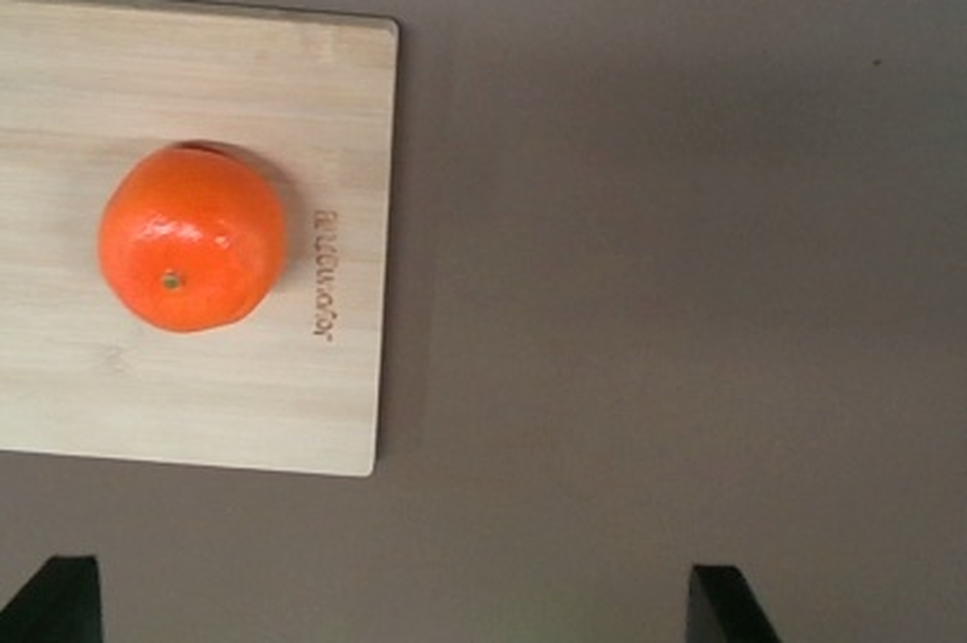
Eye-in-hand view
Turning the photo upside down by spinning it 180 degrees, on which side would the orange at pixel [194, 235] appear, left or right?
right
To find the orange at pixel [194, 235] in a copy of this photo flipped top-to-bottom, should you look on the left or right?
left
